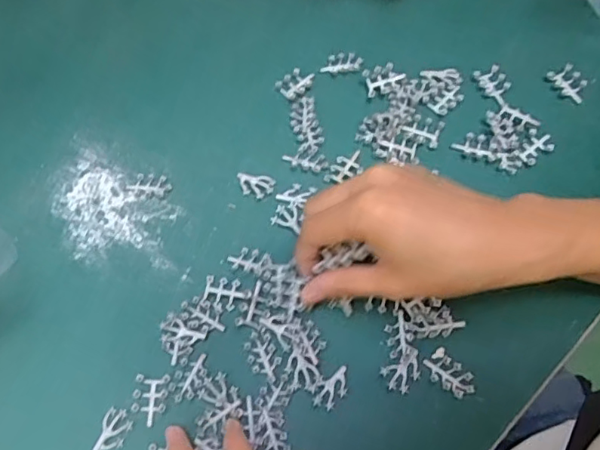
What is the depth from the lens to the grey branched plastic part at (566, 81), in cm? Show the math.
Opposite edges: (550, 70), (580, 104)
Actual span across the line of sight ≈ 3.0 cm
Span in the image = √((580 − 550)² + (104 − 70)²) = 45 px
Focal length ≈ 550 px
Depth = focal length × actual span / span in the image = 550 × 3.0 / 45 = 36.7 cm
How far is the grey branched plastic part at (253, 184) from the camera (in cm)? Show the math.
Opposite edges: (236, 178), (275, 183)
Actual span across the line of sight ≈ 2.5 cm
Span in the image = √((275 − 236)² + (183 − 178)²) = 39 px
Depth = focal length × actual span / span in the image = 550 × 2.5 / 39 = 35.3 cm
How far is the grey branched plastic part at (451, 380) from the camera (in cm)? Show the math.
Opposite edges: (424, 358), (474, 392)
Actual span across the line of sight ≈ 3.4 cm
Span in the image = √((474 − 424)² + (392 − 358)²) = 60 px
Depth = focal length × actual span / span in the image = 550 × 3.4 / 60 = 31.2 cm
